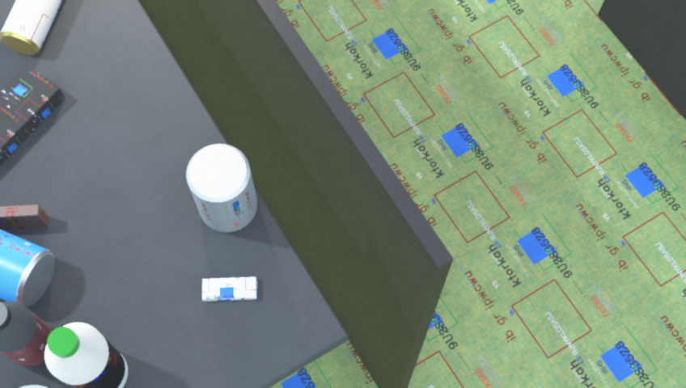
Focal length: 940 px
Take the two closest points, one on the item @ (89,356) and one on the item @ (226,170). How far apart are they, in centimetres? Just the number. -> 19
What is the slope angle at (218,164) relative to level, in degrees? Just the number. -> 0
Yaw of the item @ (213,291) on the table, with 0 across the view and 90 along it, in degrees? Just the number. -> 2
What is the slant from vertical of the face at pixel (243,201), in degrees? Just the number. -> 0
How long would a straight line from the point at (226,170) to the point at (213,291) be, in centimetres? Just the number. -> 15
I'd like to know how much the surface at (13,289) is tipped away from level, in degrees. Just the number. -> 44
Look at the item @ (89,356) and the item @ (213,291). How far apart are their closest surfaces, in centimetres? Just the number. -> 11
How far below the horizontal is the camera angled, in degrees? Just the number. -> 68
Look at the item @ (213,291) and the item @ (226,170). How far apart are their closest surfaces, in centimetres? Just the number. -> 6
